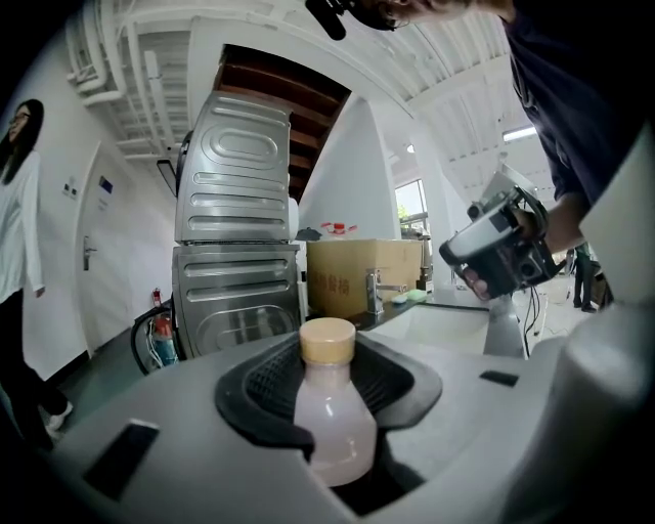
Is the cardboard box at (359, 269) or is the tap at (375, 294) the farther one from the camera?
the cardboard box
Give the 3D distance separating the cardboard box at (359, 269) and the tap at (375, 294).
~154 millimetres
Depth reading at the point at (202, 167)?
~471 millimetres
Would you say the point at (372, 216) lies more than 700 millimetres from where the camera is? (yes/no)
yes
